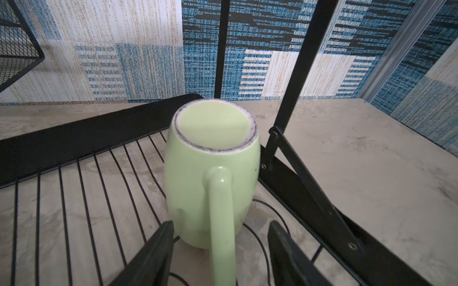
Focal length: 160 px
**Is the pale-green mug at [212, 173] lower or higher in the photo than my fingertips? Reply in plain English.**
The pale-green mug at [212, 173] is higher in the photo.

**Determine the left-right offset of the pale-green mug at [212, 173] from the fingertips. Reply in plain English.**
Something like 0.5 cm to the left.

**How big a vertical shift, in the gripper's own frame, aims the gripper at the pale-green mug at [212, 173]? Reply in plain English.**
The pale-green mug at [212, 173] is 3.3 cm up.

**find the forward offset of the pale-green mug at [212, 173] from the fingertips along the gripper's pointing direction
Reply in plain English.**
0.7 cm from the fingertips.

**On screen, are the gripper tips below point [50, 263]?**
No.

